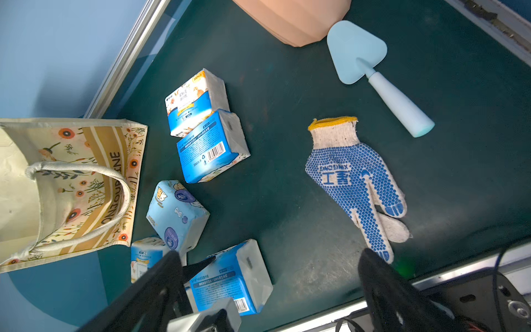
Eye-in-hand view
> To be placed on the pale blue pack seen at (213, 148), does the pale blue plastic trowel have to go down or up in the frame?
Down
> As the picture shows it, must the pale blue plastic trowel be moved right or left so that it lines up with the unmoving gripper?
Left
> Is moving the gripper left a move away from the glove?
Yes
> Consider the pale blue pack. Is the glove to its right or its left in the image?
Right
> To get to the glove, does the pale blue plastic trowel need to travel up or down in the frame?
Down
